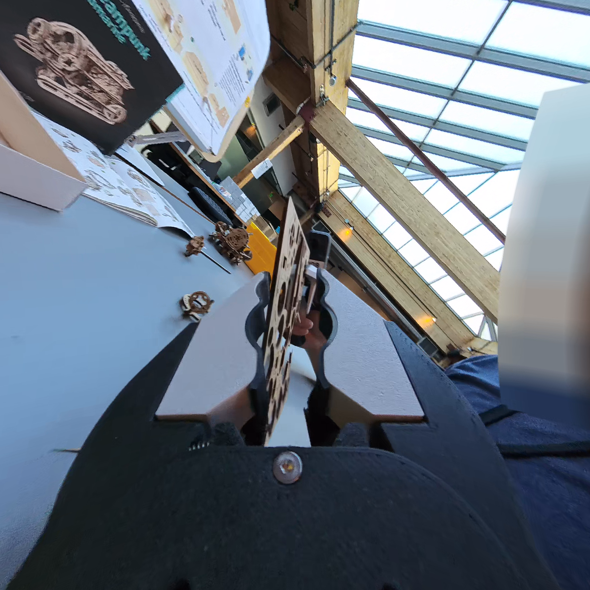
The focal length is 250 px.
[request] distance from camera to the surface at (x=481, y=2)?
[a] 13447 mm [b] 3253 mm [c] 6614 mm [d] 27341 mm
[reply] b
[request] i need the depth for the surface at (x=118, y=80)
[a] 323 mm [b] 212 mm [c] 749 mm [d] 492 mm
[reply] a
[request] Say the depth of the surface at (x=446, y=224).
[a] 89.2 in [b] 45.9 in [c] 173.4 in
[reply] c
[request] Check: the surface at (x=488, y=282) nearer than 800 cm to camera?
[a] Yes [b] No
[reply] a
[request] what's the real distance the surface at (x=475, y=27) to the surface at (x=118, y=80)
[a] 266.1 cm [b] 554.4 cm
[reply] b
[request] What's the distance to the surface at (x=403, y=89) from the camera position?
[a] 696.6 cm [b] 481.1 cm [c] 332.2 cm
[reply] b
